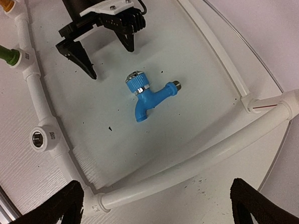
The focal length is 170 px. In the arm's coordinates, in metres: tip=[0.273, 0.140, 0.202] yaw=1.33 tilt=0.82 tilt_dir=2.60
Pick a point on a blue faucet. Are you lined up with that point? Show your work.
Blue faucet: pixel (148, 96)
Spot straight below the gripper: (122, 168)
Offset right in the picture ≈ 0.039 m
Offset up in the picture ≈ 0.126 m
Picture right, in the arm's axes = (cos(yaw), sin(yaw)) = (cos(1.33), sin(1.33)) = (0.238, 0.971)
Picture up, in the arm's axes = (-sin(yaw), cos(yaw)) = (-0.971, 0.238)
Move = offset right · picture right + offset up · picture up = 0.039 · (0.238, 0.971) + 0.126 · (-0.971, 0.238) = (-0.113, 0.068) m
Target = tip + move = (0.273, 0.140) + (-0.113, 0.068) = (0.160, 0.208) m
Distance to move = √((-0.113)² + 0.068²) = 0.132 m
Lined up (within 0.02 m)? 0.132 ≥ 0.02, so no
